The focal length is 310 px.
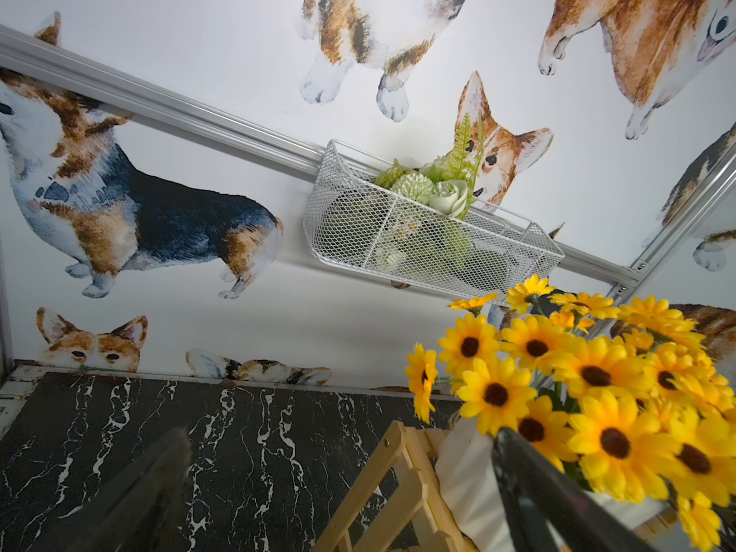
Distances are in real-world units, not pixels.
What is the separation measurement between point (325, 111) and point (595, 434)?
0.417 metres

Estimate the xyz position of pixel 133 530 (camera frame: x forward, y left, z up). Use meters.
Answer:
(0.064, 0.052, -0.052)

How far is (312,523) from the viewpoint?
17.55 inches

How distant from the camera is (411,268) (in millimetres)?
436

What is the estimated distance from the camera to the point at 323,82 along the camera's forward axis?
396mm

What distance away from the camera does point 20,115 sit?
30.8 cm

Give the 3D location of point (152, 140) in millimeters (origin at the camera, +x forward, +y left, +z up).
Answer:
(362, 271, 159)

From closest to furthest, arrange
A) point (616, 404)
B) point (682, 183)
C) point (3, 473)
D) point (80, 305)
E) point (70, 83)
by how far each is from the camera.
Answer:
point (616, 404) < point (70, 83) < point (3, 473) < point (80, 305) < point (682, 183)

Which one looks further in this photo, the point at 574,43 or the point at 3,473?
the point at 574,43

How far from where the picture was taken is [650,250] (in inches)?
30.71

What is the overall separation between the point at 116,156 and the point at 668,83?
0.866 metres

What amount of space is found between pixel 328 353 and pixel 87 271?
1.399ft

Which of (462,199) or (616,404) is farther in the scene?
(462,199)

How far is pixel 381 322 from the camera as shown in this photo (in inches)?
25.65

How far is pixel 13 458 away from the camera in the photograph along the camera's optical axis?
0.346 metres

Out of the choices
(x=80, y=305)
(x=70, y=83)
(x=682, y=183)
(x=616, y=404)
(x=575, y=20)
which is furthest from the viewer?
(x=682, y=183)

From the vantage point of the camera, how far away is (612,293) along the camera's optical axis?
32.57 inches

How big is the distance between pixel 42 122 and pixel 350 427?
2.048ft

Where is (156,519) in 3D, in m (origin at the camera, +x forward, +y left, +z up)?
(0.073, 0.052, -0.057)

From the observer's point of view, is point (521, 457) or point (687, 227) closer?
point (521, 457)

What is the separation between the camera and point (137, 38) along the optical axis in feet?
1.018

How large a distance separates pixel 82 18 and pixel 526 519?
498 mm

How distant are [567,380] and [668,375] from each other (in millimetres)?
69
